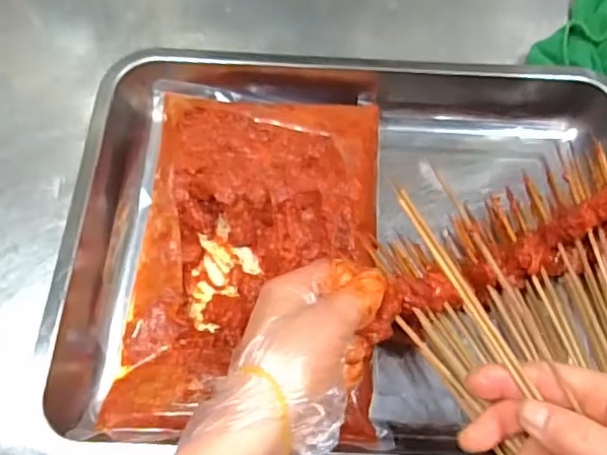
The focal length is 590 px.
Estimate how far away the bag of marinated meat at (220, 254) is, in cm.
41.7
